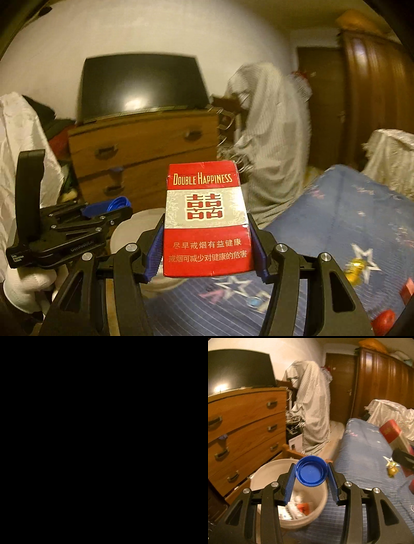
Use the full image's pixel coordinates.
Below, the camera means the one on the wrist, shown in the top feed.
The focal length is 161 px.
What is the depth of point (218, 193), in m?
0.11
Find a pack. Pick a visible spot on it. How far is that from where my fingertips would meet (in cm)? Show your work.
Where the fingertips would meet: at (208, 221), depth ≈ 12.9 cm
Pack: at (205, 219), depth ≈ 10.1 cm
Ahead = object depth - fingertip depth = 10.1 - 12.9 = -2.8 cm
Right of the fingertips ≈ -0.2 cm
Down from the fingertips ≈ -0.9 cm
Total distance = sqrt(ahead^2 + right^2 + down^2) = sqrt((-2.8)^2 + (-0.2)^2 + (-0.9)^2) = 2.9 cm
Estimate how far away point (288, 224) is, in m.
0.44
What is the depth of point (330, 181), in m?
0.68
